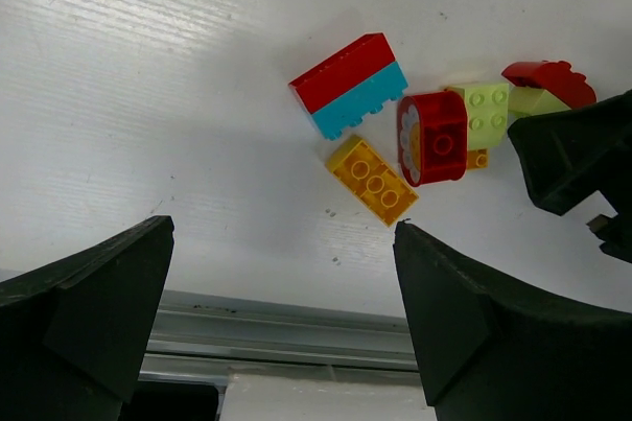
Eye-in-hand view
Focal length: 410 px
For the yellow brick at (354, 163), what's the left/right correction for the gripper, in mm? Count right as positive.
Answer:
44
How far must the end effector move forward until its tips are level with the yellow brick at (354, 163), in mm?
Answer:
107
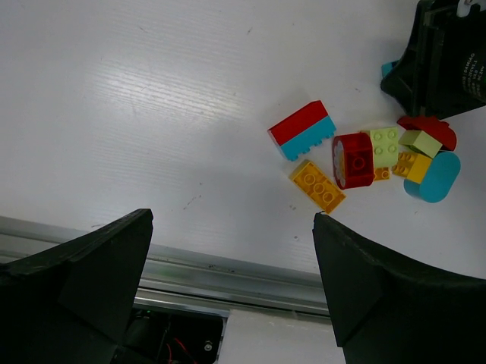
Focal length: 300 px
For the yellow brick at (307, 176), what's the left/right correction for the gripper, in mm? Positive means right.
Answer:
81
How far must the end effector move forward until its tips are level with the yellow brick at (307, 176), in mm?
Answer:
150
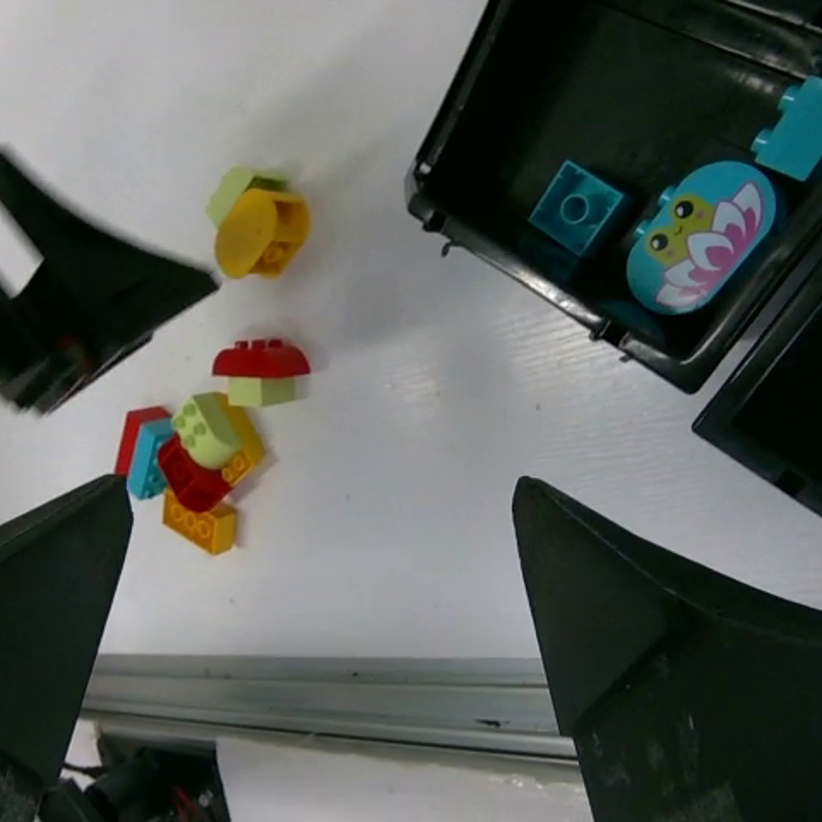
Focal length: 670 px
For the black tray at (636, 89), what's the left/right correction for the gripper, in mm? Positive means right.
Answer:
136
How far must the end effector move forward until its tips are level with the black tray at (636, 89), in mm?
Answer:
223
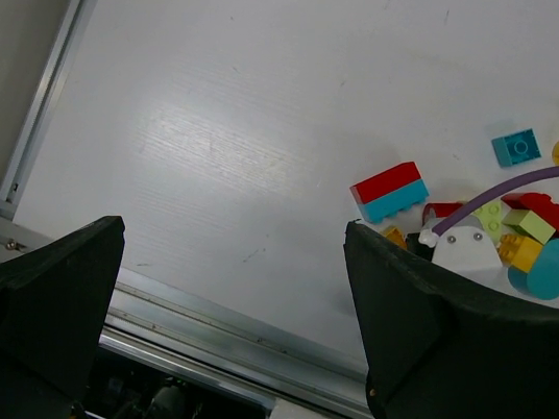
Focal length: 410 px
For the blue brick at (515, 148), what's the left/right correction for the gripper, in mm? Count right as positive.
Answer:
276
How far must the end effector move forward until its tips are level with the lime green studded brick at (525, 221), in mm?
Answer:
144
